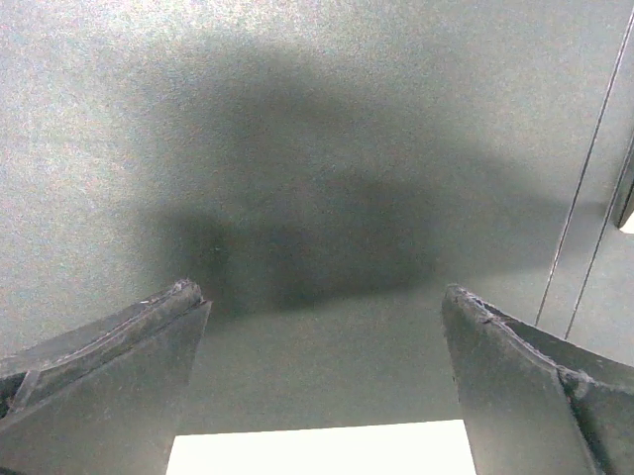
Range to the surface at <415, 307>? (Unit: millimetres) I'd say 186 millimetres.
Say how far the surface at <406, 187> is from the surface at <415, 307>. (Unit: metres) I get 0.055 metres.
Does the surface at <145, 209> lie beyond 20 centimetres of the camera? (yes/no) no
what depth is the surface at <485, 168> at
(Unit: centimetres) The camera is 16.8 centimetres from the surface at <485, 168>.
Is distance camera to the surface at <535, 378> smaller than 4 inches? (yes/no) yes
